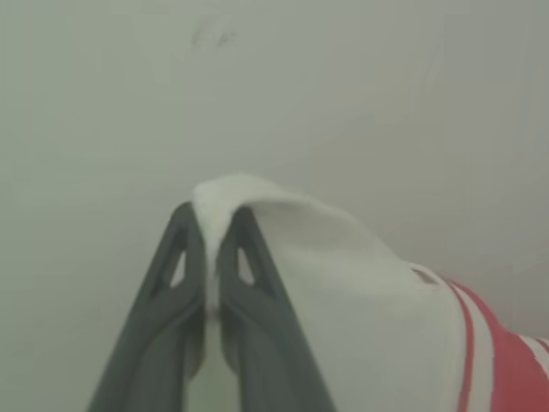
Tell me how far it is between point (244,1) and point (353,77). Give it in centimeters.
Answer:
6.5
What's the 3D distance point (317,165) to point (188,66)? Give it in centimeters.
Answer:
8.4
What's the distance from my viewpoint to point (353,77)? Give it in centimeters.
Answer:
26.0
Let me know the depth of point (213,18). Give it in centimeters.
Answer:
24.0
